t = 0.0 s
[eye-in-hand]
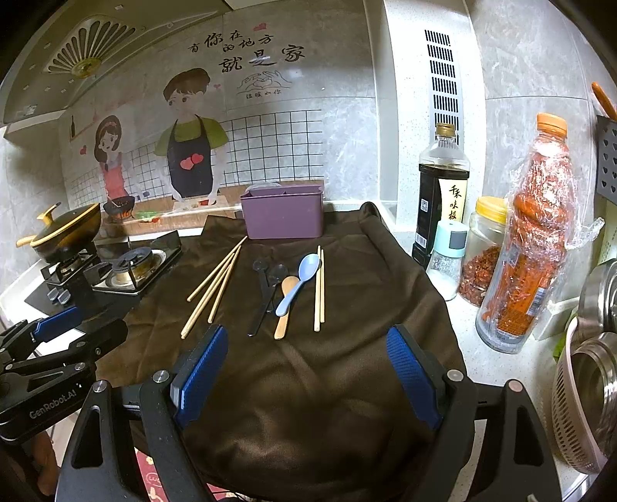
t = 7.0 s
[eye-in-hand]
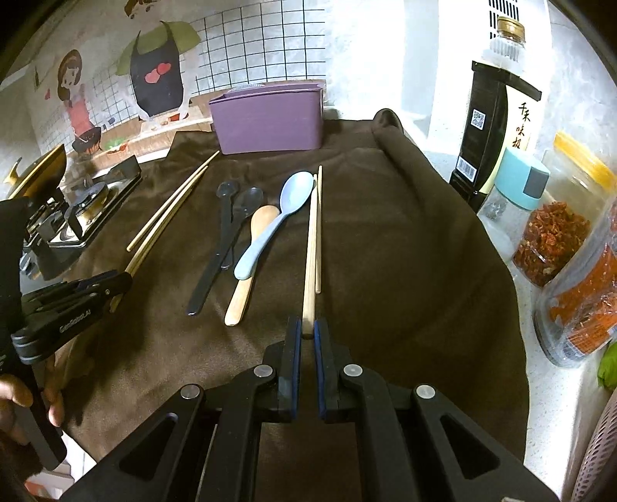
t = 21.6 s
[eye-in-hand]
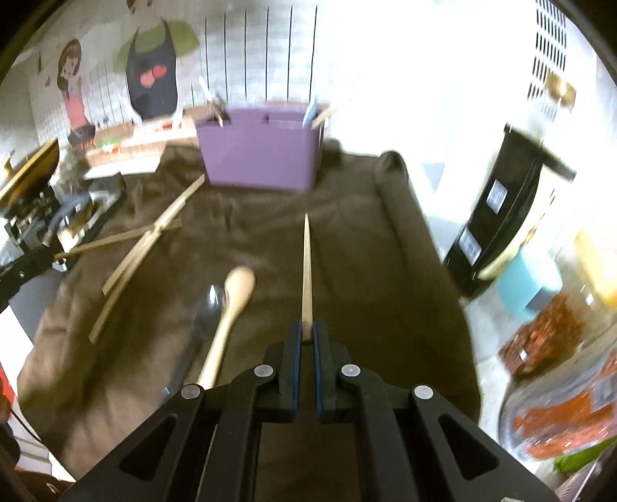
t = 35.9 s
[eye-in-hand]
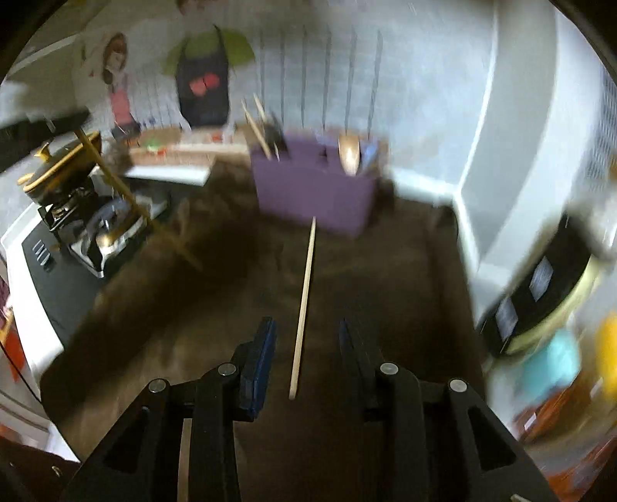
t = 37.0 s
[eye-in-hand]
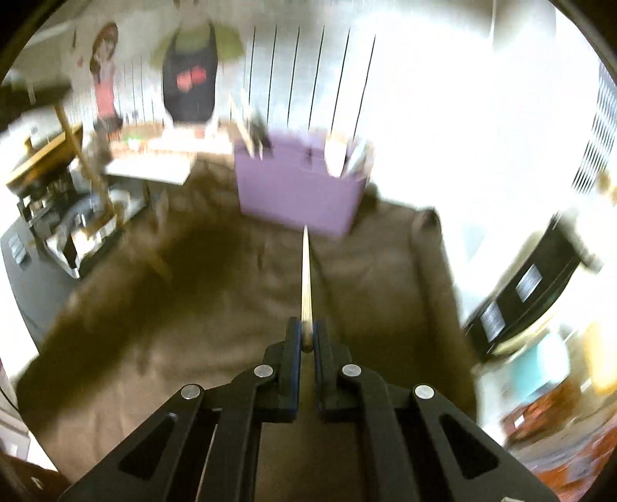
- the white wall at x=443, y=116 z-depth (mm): 285
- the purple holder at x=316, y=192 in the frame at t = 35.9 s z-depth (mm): 311
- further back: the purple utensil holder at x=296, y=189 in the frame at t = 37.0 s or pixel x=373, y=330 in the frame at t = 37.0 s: purple utensil holder at x=296, y=189 in the frame at t = 37.0 s
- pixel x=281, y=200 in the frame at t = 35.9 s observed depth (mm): 346
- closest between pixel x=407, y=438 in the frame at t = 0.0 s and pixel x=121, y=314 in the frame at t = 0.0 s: pixel x=407, y=438 in the frame at t = 0.0 s
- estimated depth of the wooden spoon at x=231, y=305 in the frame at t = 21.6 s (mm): 207
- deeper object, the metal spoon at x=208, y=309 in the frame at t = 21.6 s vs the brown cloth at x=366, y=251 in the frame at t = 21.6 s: brown cloth
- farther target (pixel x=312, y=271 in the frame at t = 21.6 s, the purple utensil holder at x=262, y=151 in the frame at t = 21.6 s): purple utensil holder at x=262, y=151 in the frame at t = 21.6 s
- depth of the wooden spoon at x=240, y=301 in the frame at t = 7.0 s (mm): 175
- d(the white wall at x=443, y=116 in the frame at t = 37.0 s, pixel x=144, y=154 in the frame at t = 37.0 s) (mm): 689
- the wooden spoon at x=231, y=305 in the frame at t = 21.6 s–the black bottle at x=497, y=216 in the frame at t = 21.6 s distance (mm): 262
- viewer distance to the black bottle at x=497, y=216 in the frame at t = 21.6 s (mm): 164
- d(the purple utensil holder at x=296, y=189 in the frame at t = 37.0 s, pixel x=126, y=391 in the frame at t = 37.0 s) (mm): 310
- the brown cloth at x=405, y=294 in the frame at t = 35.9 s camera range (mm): 270
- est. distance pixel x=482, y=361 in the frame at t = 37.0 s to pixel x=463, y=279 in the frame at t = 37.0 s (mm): 105
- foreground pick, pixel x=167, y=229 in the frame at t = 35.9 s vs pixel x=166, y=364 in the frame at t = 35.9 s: pixel x=166, y=364 in the frame at t = 35.9 s
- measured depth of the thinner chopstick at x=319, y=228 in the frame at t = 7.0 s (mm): 226
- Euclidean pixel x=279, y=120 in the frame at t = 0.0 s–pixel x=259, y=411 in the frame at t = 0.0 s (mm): 619
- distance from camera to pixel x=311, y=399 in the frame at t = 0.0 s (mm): 206
